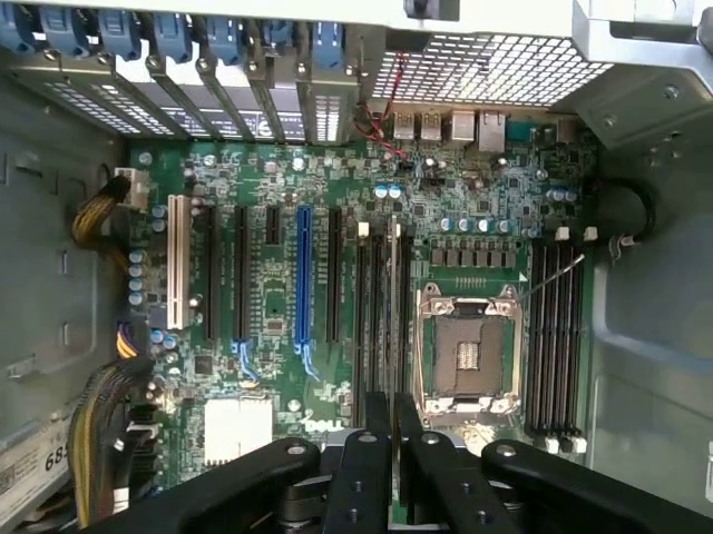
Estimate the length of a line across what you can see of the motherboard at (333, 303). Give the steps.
Actual size: about 32.0 cm
Edge pixels: (127, 315), (588, 290)
Size in the image = sqrt((588 - 127)^2 + (315 - 290)^2) = 462 px
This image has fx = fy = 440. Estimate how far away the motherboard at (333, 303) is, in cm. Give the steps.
Distance from the camera = focal length * actual size / size in the image = 440 * 32.0 / 462 = 30.5 cm
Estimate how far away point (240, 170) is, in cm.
29.3
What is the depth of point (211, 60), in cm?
18.1
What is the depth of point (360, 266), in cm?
29.8
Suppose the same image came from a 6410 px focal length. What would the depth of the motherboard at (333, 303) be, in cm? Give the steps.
Distance from the camera = focal length * actual size / size in the image = 6410 * 32.0 / 462 = 444.0 cm
